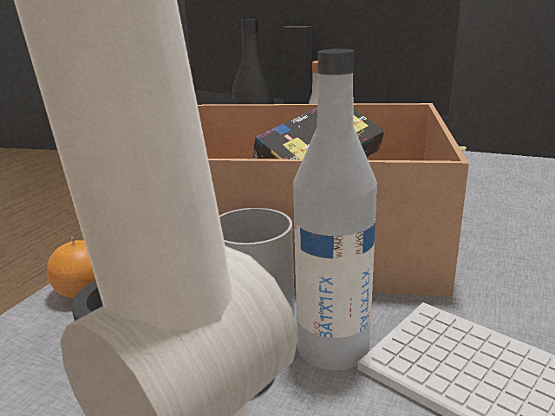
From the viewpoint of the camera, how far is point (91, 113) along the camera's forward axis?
0.20 metres

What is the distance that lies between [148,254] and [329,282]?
0.26 metres

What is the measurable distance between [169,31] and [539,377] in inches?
17.47

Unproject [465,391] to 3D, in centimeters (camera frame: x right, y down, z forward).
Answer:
(16.6, 16.2, 44.4)

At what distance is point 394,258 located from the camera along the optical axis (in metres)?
0.60

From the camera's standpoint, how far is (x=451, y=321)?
53.7 centimetres

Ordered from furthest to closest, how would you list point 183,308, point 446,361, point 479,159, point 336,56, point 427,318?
point 479,159, point 427,318, point 446,361, point 336,56, point 183,308

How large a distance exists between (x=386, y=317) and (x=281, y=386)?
0.16 metres

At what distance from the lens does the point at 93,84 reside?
0.20 m

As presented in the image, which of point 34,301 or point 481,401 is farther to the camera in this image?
point 34,301

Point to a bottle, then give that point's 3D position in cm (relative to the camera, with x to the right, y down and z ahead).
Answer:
(334,227), at (4.9, 1.7, 43.6)

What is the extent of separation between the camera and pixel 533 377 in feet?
1.50

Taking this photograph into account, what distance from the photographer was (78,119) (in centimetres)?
20.3

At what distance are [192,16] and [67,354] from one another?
3.285 feet

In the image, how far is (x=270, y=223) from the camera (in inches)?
23.19

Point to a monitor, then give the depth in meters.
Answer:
(295,30), 0.959 meters

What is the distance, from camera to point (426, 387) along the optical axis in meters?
0.45

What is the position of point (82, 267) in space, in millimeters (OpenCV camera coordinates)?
(-233, 71, 601)

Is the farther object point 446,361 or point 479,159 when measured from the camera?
point 479,159
